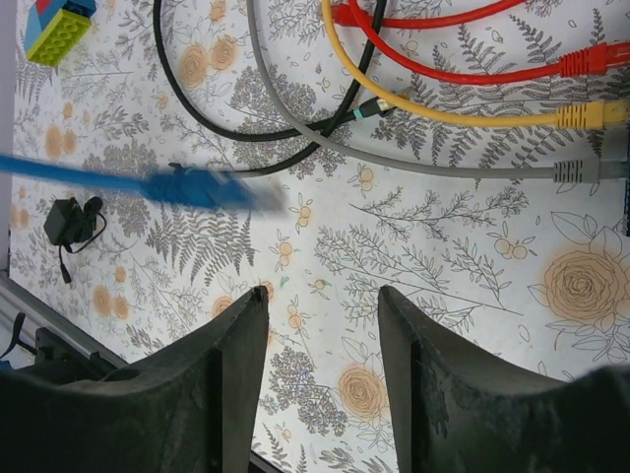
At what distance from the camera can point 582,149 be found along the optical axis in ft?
0.763

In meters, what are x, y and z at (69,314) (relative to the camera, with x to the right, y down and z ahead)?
(-0.329, 0.105, 0.573)

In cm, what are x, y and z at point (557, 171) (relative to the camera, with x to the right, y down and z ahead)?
(13.2, -3.5, 22.8)

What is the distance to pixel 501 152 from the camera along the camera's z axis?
0.843ft

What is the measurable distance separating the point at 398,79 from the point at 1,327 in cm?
75.2

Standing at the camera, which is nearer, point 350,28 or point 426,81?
point 426,81

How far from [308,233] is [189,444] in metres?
0.278

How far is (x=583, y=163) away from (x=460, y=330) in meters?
0.125

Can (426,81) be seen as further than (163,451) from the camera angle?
Yes

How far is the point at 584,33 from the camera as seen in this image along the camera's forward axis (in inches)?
8.99

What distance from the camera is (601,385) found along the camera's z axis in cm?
3.3

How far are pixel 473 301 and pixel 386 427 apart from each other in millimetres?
120

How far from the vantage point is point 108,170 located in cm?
49.5

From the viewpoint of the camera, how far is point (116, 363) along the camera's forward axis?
1.696 feet

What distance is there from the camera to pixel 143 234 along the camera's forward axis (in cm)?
46.7

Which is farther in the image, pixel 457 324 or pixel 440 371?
pixel 457 324

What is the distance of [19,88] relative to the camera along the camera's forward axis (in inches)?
23.98
